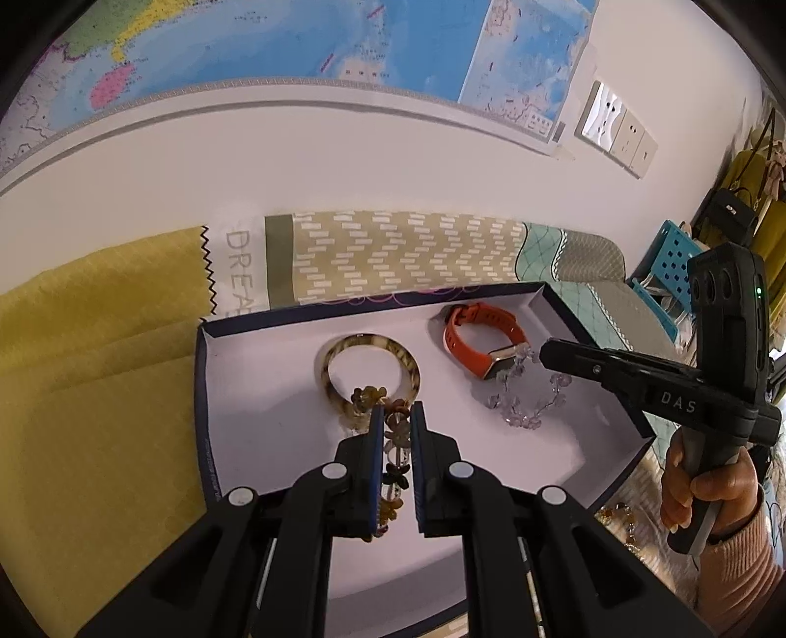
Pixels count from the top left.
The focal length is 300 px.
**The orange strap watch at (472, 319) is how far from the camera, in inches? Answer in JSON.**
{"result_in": 9.6}

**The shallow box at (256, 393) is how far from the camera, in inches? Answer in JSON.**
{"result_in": 6.5}

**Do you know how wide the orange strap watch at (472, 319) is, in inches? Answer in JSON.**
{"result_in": 2.5}

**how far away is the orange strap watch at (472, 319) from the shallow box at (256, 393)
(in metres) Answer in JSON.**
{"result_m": 0.174}

